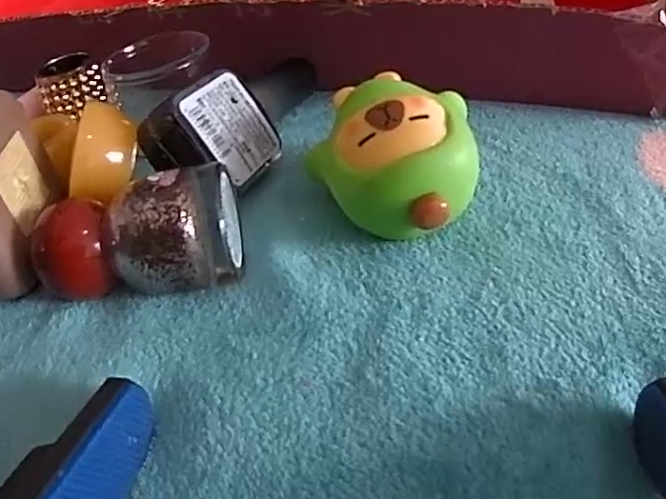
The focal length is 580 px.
In standard image coordinates, is the x value of the glitter jar less than half the image width? Return JSON. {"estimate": "yes"}
Swinging the camera to the left, is the red ball lost from view later or earlier than the middle of the current shot? Return JSON. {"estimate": "later"}
From the camera's viewpoint, would 'go right of the glitter jar' be a good hint for finding the green toy? Return JSON. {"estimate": "yes"}
If the arm must stay on the far side of the red ball from the black bottle seen at column 213, row 127, which side of the red ball should it be on, left or right? Return JSON. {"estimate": "left"}
Zoomed in at the top of this image and scrolling down, which of the green toy or the red ball comes into view first? Return JSON. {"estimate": "the green toy"}
Does hugging the right side of the frame give more or less clearance from the black bottle seen at column 213, row 127 than hugging the left side? Return JSON. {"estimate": "more"}
